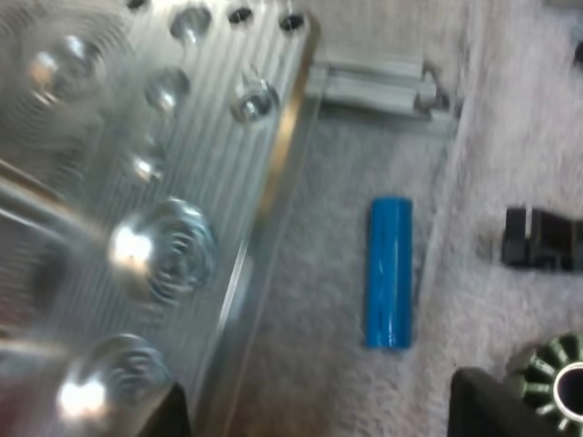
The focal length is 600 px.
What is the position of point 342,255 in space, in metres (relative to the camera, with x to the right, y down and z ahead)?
(0.022, 0.016, 0.255)

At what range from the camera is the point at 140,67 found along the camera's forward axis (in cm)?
23.6

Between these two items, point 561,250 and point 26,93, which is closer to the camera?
point 561,250

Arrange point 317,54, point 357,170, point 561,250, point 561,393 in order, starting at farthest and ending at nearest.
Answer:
point 357,170 > point 317,54 > point 561,250 > point 561,393

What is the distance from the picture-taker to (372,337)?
9.35 inches

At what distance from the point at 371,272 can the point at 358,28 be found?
12.0 cm

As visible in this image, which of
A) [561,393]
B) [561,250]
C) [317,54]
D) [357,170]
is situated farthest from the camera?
[357,170]

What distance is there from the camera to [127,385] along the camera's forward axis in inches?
7.85

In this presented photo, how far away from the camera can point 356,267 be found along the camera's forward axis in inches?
9.93

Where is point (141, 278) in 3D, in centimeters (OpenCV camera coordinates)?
(-5.2, 2.1, 21.0)

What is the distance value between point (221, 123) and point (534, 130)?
0.135m

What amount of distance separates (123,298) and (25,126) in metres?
0.082

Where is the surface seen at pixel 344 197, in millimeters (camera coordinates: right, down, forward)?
(23, -9, 263)

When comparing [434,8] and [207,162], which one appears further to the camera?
[434,8]

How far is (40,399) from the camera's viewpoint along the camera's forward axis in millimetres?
202

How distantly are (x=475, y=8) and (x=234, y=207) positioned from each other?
0.157 meters

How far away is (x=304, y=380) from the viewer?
0.241m

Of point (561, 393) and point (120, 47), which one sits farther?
point (120, 47)

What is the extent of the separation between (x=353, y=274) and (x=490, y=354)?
6.3cm

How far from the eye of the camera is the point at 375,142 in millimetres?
268

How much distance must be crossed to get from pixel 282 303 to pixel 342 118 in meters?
0.088

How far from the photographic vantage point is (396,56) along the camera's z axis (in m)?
0.280

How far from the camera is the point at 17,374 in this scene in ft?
0.673
